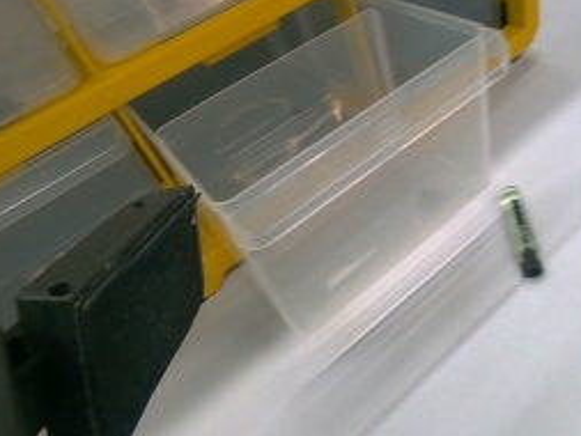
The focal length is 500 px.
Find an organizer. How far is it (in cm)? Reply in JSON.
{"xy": [329, 154], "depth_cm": 15.4}
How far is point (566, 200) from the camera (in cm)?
24.9
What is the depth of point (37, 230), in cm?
20.6
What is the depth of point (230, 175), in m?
0.251
